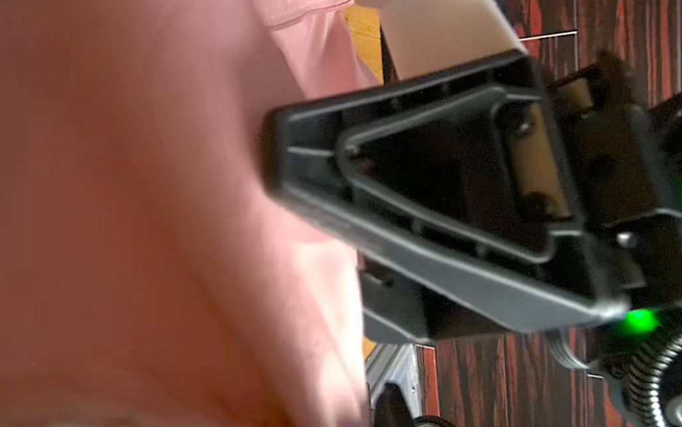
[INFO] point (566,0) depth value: 56.0 cm
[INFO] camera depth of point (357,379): 8.4 cm
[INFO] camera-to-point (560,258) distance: 10.1 cm
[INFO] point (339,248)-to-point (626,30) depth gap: 45.1 cm
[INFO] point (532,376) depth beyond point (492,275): 60.8 cm
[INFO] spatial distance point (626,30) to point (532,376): 47.6 cm
